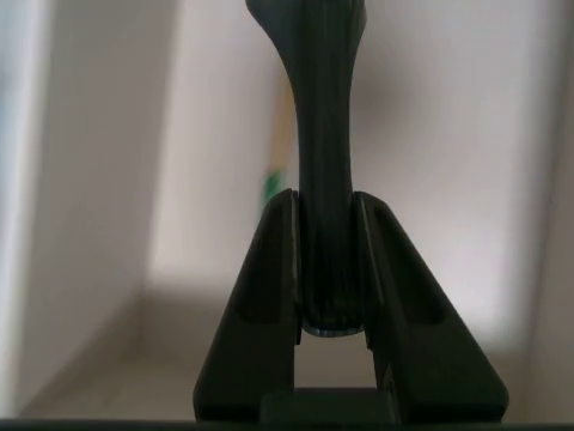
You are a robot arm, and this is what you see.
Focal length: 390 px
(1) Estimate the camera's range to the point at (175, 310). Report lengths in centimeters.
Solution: 36.6 centimeters
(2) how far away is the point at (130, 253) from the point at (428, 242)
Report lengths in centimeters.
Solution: 25.1 centimeters
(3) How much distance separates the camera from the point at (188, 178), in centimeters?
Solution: 35.7 centimeters
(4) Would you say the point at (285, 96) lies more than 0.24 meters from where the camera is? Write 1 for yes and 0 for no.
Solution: 1
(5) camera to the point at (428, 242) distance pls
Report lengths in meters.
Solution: 0.325 meters
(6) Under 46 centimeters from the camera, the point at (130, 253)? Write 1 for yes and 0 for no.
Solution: 1
